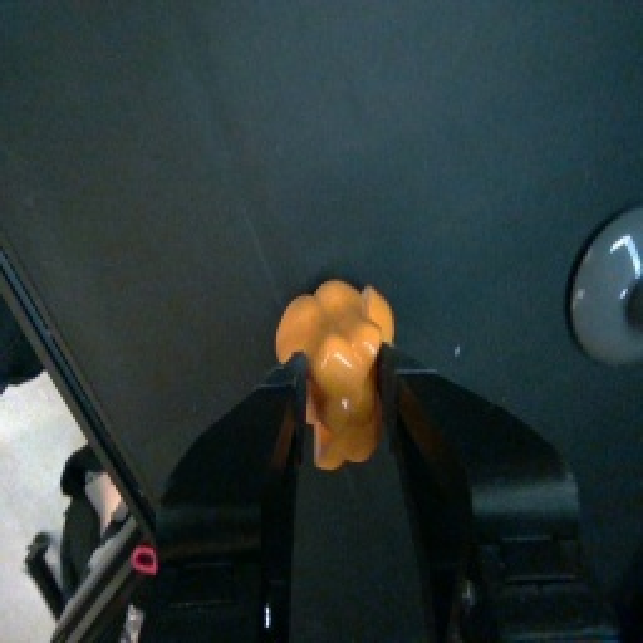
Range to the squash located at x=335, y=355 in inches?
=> approximately 5.1 inches
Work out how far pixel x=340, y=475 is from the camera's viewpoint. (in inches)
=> approximately 8.2 inches
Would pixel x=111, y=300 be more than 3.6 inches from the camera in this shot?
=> yes
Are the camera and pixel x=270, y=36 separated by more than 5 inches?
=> yes
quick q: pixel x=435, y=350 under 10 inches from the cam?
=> yes
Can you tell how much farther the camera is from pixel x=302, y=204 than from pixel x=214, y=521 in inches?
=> approximately 4.0 inches
